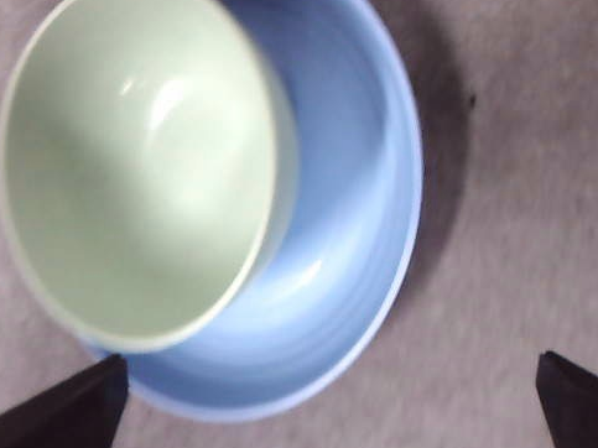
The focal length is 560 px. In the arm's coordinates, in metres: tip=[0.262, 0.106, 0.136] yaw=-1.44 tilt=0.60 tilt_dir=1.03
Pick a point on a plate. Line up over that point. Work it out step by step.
Plate: pixel (303, 319)
Where the gripper would land: (463, 310)
Offset right in the image ≈ -0.068 m
Offset up in the image ≈ -0.009 m
Image right, in the arm's axes = (cos(yaw), sin(yaw)) = (cos(-1.44), sin(-1.44)) = (0.130, -0.991)
Image up, in the arm's axes = (-sin(yaw), cos(yaw)) = (0.991, 0.130)
Move = offset right * image right + offset up * image up = -0.068 * (0.130, -0.991) + (-0.009) * (0.991, 0.130) = (-0.018, 0.066) m
Target = tip + move = (0.262, 0.106) + (-0.018, 0.066) = (0.244, 0.172) m
Length of the move = sqrt((-0.018)^2 + 0.066^2) = 0.068 m
Lined up before the move (within 0.02 m)? 0.068 >= 0.02, so no
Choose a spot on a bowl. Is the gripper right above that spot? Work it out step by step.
Bowl: pixel (146, 149)
Where the gripper would land: (463, 310)
Offset right in the image ≈ -0.150 m
Offset up in the image ≈ 0.068 m
Image right, in the arm's axes = (cos(yaw), sin(yaw)) = (cos(-1.44), sin(-1.44)) = (0.130, -0.991)
Image up, in the arm's axes = (-sin(yaw), cos(yaw)) = (0.991, 0.130)
Move = offset right * image right + offset up * image up = -0.150 * (0.130, -0.991) + 0.068 * (0.991, 0.130) = (0.048, 0.157) m
Target = tip + move = (0.262, 0.106) + (0.048, 0.157) = (0.310, 0.263) m
Length of the move = sqrt(0.048^2 + 0.157^2) = 0.164 m
Lined up (within 0.02 m)? 0.164 >= 0.02, so no
